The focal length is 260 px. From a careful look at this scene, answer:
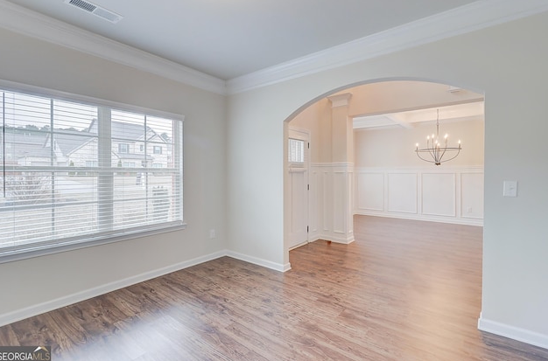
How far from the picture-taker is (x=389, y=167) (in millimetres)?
8263

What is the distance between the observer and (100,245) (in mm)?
2912

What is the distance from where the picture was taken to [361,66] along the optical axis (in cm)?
291

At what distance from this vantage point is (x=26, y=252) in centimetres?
243

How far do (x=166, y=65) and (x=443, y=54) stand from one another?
124 inches

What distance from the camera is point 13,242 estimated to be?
2379mm

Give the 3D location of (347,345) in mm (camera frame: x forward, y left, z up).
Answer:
(2060, -582, -1302)

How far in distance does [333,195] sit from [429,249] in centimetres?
193

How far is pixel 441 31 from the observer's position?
7.91 feet

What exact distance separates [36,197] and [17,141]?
0.54 m

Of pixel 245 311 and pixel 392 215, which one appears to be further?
pixel 392 215

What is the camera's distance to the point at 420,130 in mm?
7701

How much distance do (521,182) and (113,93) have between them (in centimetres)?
406

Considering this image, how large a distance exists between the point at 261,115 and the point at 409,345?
3131 mm

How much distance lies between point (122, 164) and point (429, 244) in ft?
17.4

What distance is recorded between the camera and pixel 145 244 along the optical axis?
3328mm

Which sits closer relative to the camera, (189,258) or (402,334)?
(402,334)

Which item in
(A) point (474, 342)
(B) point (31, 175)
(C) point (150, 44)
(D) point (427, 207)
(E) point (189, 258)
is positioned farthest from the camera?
(D) point (427, 207)

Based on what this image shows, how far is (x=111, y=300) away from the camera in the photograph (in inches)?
110

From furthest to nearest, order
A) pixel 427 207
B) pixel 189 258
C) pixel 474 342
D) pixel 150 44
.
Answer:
pixel 427 207, pixel 189 258, pixel 150 44, pixel 474 342

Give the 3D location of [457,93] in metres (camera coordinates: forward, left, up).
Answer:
(3.92, -2.76, 1.32)

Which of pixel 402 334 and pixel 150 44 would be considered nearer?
pixel 402 334

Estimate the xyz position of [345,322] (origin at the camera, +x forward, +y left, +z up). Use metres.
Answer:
(2.37, -0.65, -1.29)
